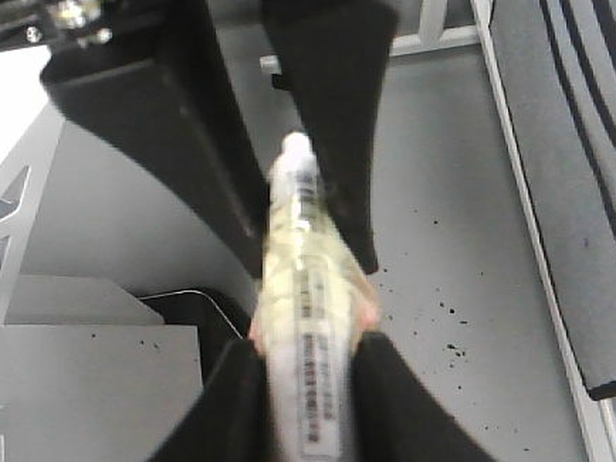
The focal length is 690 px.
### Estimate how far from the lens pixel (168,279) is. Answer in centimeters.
~114.3 cm

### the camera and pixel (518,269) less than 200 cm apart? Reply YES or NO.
YES

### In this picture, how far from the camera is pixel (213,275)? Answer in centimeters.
~113.8 cm

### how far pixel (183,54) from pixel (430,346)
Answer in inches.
~39.1 in

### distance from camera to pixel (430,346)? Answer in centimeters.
~106.2 cm

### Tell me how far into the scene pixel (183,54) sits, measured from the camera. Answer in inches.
~4.5 in

